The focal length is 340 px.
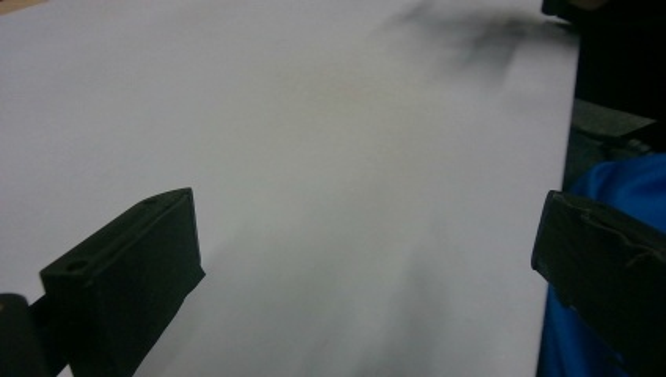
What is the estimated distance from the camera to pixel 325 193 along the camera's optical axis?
0.648 ft

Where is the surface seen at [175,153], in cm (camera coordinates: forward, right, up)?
(21.4, -9.9, 2.2)

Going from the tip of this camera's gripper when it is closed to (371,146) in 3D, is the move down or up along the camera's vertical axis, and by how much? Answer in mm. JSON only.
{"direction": "up", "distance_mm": 34}

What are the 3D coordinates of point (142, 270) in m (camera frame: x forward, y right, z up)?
(0.067, -0.038, -0.017)

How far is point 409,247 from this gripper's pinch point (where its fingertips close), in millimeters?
75

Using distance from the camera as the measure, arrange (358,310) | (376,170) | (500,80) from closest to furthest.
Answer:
1. (358,310)
2. (376,170)
3. (500,80)

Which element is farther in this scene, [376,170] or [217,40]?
[217,40]

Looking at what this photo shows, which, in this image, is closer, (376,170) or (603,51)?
(376,170)

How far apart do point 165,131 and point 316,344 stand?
170 millimetres

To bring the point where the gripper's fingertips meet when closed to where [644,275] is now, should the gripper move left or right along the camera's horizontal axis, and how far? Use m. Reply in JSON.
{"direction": "right", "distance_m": 0.045}

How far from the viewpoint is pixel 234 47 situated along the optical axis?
0.31 metres

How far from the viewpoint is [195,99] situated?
0.25 m

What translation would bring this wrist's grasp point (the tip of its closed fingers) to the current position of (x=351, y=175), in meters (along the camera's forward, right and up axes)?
(0.096, 0.001, 0.014)

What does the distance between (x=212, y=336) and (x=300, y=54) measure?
0.813 feet

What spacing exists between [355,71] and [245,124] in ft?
0.37

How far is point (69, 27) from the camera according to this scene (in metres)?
0.32

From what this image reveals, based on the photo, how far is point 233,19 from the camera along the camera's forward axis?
350mm

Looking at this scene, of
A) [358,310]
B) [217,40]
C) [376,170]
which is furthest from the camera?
[217,40]

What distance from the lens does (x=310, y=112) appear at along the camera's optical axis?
24.9 cm

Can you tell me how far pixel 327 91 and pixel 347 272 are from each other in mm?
156

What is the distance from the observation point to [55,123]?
227 millimetres

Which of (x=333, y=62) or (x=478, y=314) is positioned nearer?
(x=478, y=314)

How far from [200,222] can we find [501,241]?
0.16m

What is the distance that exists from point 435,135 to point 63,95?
273 millimetres

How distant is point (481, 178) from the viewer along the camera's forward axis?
0.698 feet

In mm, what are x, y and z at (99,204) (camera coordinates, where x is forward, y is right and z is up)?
(184, -126, -9)

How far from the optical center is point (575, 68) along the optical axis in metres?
0.31
